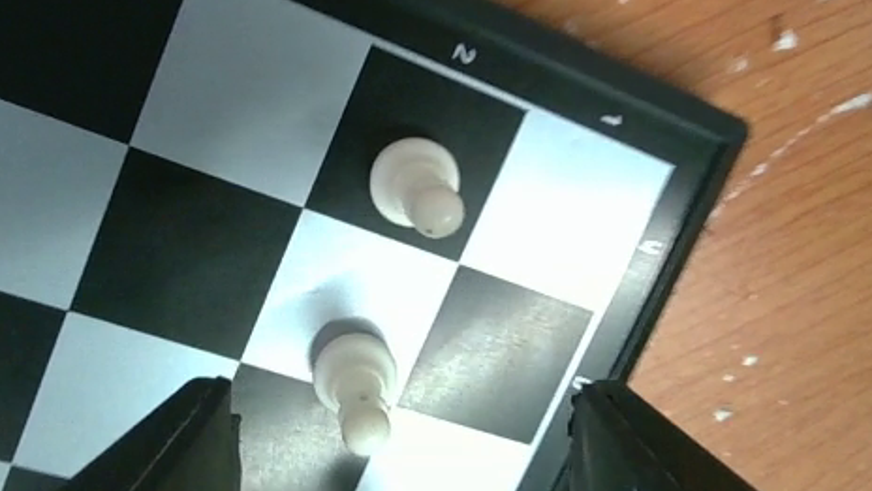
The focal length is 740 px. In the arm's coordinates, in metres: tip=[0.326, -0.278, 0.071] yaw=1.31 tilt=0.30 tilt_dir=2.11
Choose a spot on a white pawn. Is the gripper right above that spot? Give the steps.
White pawn: at (416, 174)
Going straight down, the gripper lands at: (357, 294)
Offset right in the image ~ 0.009 m
Offset up in the image ~ 0.025 m
Image right, in the arm's axes = (cos(yaw), sin(yaw)) = (cos(1.31), sin(1.31)) = (0.258, 0.966)
Image up, in the arm's axes = (-sin(yaw), cos(yaw)) = (-0.966, 0.258)
Move = offset right * image right + offset up * image up = 0.009 * (0.258, 0.966) + 0.025 * (-0.966, 0.258) = (-0.022, 0.015) m
Target = tip + move = (0.326, -0.278) + (-0.022, 0.015) = (0.304, -0.263) m
Length of the move = sqrt((-0.022)**2 + 0.015**2) = 0.027 m
Lined up (within 0.02 m)? 0.027 >= 0.02, so no
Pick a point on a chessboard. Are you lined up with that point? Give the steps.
Chessboard: at (108, 89)
Going straight down, the gripper lands at: (357, 294)
Offset right in the image ~ -0.041 m
Offset up in the image ~ 0.040 m
Image right, in the arm's axes = (cos(yaw), sin(yaw)) = (cos(1.31), sin(1.31)) = (0.258, 0.966)
Image up, in the arm's axes = (-sin(yaw), cos(yaw)) = (-0.966, 0.258)
Move = offset right * image right + offset up * image up = -0.041 * (0.258, 0.966) + 0.040 * (-0.966, 0.258) = (-0.049, -0.029) m
Target = tip + move = (0.326, -0.278) + (-0.049, -0.029) = (0.277, -0.307) m
Length of the move = sqrt((-0.049)**2 + (-0.029)**2) = 0.057 m
Lined up (within 0.02 m)? 0.057 >= 0.02, so no
